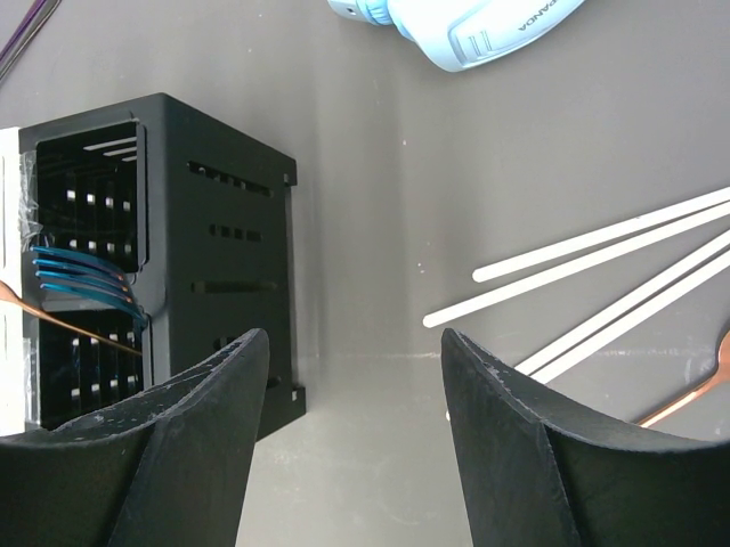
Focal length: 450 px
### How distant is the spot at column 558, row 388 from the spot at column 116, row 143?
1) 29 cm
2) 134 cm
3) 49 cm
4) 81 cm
1)

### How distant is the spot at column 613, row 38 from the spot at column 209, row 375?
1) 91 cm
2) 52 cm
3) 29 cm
3)

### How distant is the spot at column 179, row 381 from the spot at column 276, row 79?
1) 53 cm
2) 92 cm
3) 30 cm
3)

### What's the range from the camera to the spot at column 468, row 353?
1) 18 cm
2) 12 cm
2)

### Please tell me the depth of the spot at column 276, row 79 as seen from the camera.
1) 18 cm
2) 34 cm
2)

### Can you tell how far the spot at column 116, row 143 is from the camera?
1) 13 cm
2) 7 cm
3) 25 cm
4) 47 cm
3)

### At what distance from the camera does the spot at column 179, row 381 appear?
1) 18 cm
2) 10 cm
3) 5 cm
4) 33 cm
2)

